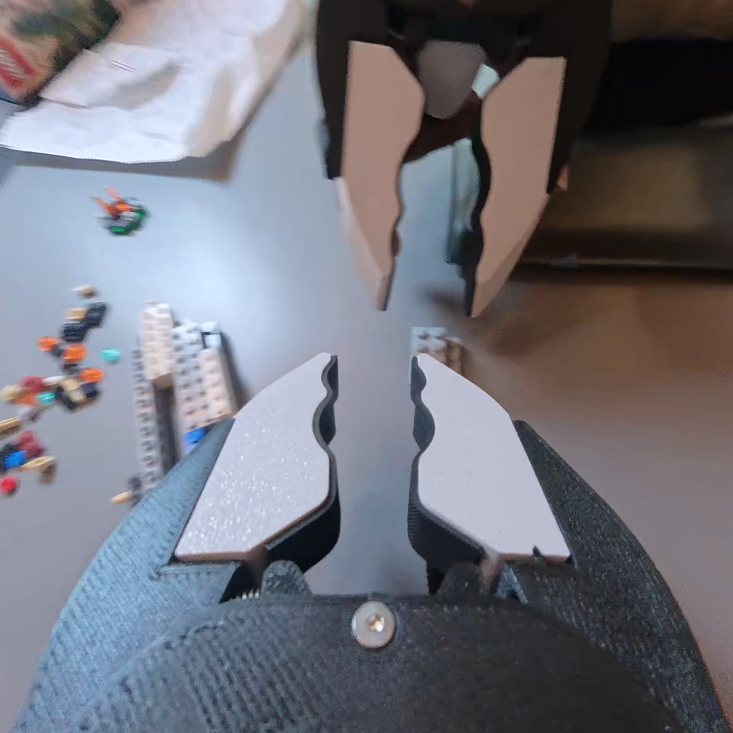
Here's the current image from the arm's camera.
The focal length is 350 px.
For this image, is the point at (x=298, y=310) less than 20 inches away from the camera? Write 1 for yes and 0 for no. 1
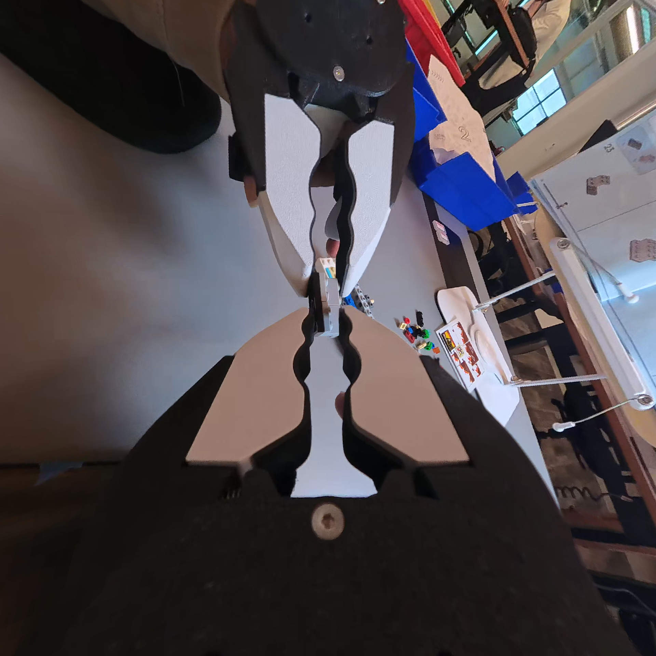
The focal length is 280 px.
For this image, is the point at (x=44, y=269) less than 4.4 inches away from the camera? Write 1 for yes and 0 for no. 0
